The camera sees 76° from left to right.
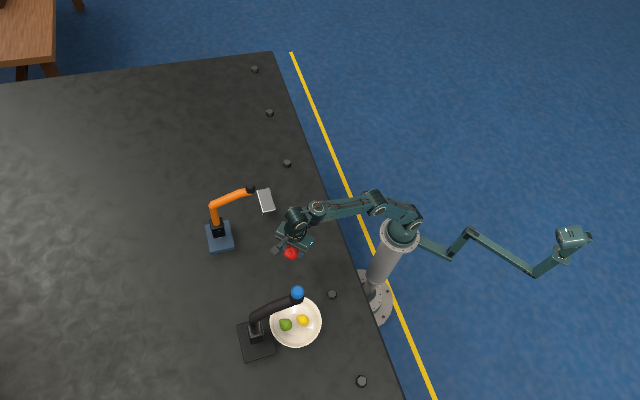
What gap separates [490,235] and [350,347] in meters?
1.800

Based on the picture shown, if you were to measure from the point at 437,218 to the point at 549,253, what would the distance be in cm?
81.1

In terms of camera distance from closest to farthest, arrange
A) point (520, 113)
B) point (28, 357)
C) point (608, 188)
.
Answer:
1. point (28, 357)
2. point (608, 188)
3. point (520, 113)

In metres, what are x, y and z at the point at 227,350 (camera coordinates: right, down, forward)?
(-0.333, 0.541, 1.473)

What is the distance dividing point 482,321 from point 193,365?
1863mm

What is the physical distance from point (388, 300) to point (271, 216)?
113.0cm

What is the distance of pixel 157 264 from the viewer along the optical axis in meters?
1.615

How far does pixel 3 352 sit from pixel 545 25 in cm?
517.5

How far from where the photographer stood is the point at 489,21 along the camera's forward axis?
169.88 inches

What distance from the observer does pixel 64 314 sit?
4.862 ft

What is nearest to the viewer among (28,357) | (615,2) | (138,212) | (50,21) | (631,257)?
(28,357)

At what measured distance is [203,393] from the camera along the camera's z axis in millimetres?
1392

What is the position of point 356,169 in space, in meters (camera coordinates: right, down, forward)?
(0.277, -0.231, 3.106)

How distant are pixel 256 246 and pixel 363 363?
24.36 inches

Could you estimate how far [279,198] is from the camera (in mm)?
1833

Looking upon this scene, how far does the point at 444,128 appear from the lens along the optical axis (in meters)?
3.426

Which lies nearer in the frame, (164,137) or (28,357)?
(28,357)

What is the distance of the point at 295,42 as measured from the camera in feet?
12.527

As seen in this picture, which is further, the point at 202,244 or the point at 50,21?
the point at 50,21

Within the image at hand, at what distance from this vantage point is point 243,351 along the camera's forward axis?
1.434m

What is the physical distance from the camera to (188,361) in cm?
144.1

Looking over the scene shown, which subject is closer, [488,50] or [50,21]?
[50,21]

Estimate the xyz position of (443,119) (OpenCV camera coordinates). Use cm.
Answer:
(104.9, -68.4, 348.0)
